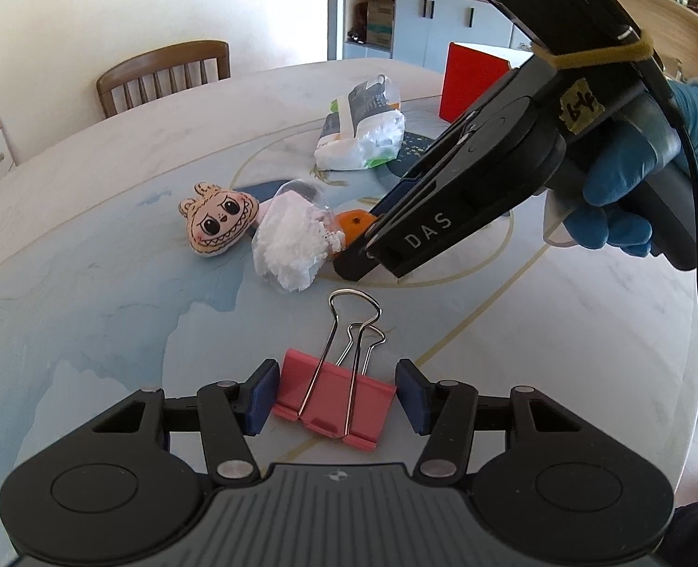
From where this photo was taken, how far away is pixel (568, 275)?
22.9 cm.
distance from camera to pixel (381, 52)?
240.7 cm.
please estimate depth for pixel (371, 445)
13.3 cm.
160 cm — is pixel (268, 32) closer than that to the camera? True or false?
True.
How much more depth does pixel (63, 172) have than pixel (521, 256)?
8.0 cm.
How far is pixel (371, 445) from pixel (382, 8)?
303.3 cm.
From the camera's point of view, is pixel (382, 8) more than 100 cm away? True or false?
True.
